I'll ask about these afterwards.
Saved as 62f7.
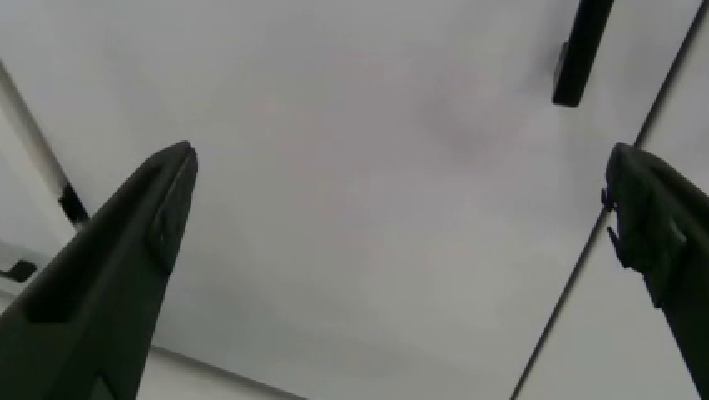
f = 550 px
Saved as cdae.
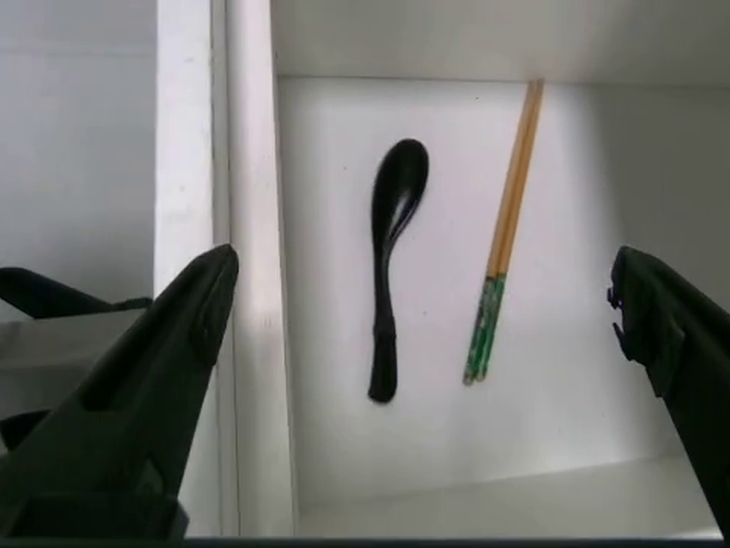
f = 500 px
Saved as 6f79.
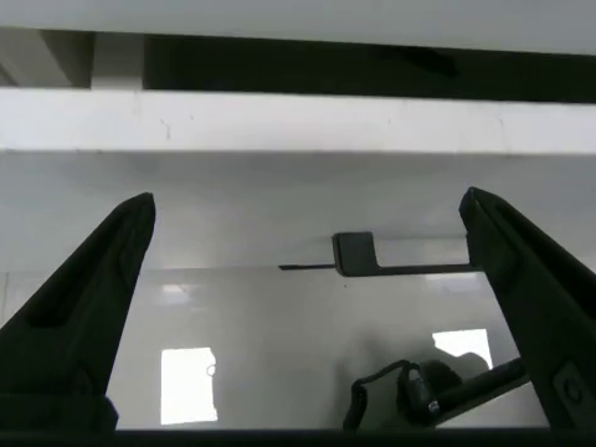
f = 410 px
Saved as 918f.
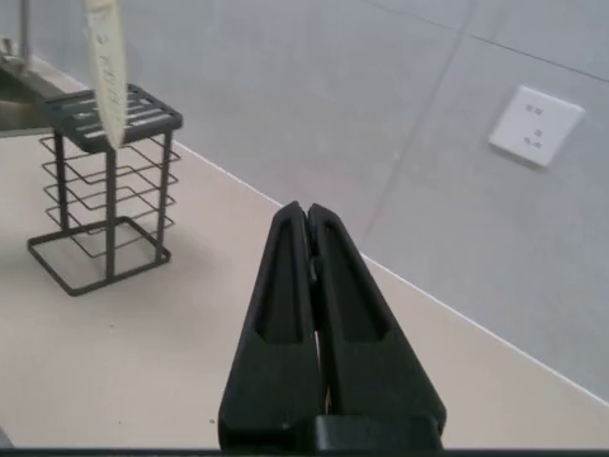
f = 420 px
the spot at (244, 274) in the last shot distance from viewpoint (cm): 58.1
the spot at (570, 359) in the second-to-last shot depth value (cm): 8.7
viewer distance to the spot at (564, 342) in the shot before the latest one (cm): 8.8
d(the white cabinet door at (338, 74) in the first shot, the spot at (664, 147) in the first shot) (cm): 14.8
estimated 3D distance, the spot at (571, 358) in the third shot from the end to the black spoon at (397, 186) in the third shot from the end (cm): 15.5
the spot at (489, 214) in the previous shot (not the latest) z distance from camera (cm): 11.8
